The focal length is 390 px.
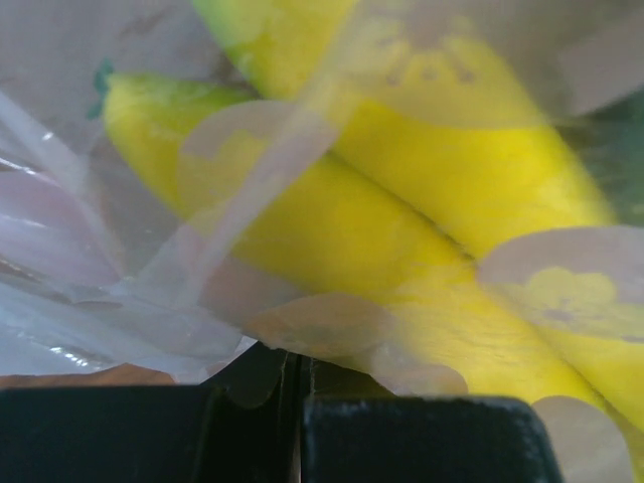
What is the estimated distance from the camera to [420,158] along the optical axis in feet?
0.284

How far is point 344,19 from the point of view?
3.03 inches

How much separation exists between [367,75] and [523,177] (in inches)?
1.61

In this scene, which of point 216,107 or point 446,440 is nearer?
point 446,440

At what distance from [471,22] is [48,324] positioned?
151 millimetres

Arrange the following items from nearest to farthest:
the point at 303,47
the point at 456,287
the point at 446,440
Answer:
the point at 446,440
the point at 303,47
the point at 456,287

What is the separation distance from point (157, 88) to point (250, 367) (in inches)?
2.54

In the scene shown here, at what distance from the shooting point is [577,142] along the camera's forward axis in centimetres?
8.5

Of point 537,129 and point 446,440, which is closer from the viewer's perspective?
point 446,440

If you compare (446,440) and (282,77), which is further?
(282,77)

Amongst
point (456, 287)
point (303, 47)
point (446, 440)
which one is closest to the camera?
point (446, 440)

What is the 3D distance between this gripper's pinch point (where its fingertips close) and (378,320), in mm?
49

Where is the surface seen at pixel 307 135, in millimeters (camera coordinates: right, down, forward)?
(-5, -24, 85)

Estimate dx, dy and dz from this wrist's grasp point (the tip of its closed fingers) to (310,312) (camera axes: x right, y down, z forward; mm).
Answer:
(3, -6, -44)

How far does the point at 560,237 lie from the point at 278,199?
6.9 centimetres

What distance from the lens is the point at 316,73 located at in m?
0.080

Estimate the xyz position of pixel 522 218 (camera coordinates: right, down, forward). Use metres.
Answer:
(0.045, -0.006, 0.091)

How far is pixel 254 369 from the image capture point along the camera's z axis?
3.35 inches

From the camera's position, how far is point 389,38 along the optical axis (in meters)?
0.079

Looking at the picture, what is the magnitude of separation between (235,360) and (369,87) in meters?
0.067

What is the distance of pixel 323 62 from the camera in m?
0.079

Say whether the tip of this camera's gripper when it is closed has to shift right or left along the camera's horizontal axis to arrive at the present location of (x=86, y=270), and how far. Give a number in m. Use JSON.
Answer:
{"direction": "left", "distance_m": 0.063}

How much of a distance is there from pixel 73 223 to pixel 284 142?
0.216 ft

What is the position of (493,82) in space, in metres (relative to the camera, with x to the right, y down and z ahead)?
(0.035, -0.034, 0.082)

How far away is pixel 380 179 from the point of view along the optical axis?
0.297 feet

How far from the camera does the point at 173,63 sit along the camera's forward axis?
0.084m
